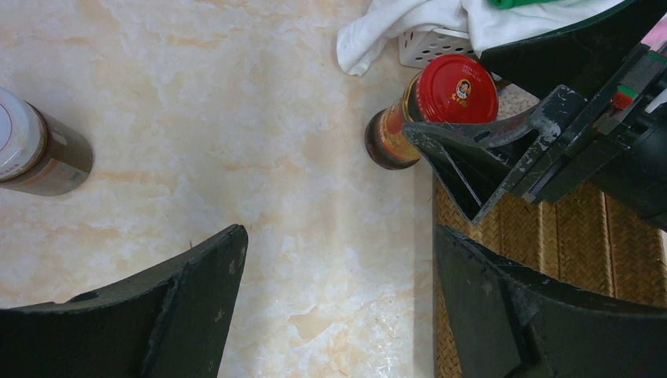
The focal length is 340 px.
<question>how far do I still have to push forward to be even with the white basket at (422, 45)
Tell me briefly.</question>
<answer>The approach depth from the fingertips to the white basket at (422, 45) is about 25.7 cm.</answer>
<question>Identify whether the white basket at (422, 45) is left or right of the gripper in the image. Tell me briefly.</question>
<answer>The lateral correction needed for the white basket at (422, 45) is to the right.</answer>
